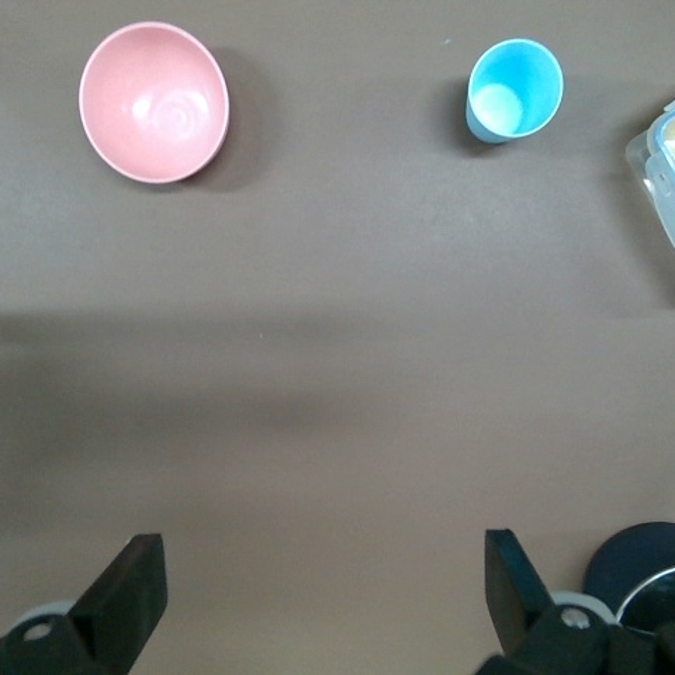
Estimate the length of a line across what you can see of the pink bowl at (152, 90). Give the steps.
Physical span ≈ 13.3 cm
Edge pixels: (79, 102), (228, 102)
Apparent span = 228 − 79 = 149 px
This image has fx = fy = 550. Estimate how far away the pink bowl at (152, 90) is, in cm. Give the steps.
Depth = focal length × physical span ÷ apparent span = 550 × 13.3 ÷ 149 = 49.1 cm
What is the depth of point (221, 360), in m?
0.565
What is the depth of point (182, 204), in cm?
54.1
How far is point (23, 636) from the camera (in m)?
0.101
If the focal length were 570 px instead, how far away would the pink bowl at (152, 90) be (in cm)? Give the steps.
Depth = focal length × physical span ÷ apparent span = 570 × 13.3 ÷ 149 = 50.9 cm
